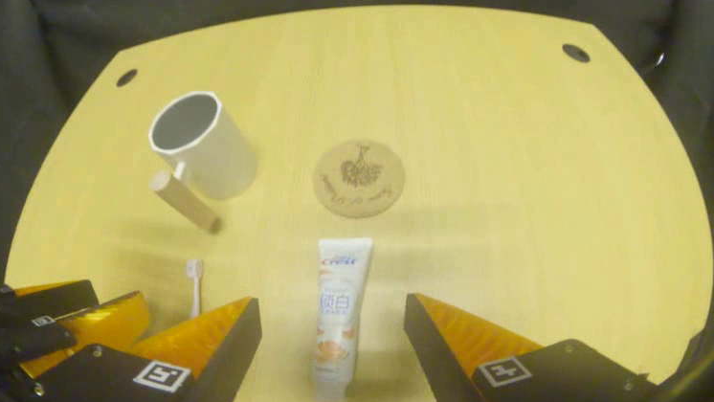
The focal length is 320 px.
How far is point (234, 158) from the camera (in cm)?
28.4
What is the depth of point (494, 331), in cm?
10.1
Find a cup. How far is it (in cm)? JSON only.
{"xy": [198, 142], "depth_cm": 23.8}
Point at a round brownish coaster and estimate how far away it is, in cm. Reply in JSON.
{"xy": [359, 170], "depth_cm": 30.5}
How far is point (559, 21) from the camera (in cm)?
40.6
